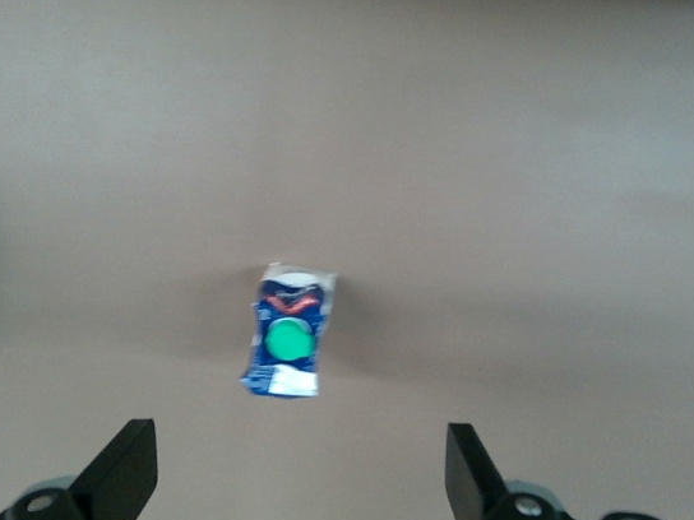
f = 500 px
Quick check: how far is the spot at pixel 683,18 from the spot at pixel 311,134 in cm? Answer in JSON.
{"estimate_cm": 43.1}
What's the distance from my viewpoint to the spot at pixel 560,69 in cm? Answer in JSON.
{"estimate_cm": 55.2}
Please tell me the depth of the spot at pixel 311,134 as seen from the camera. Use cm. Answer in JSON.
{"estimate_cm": 55.8}
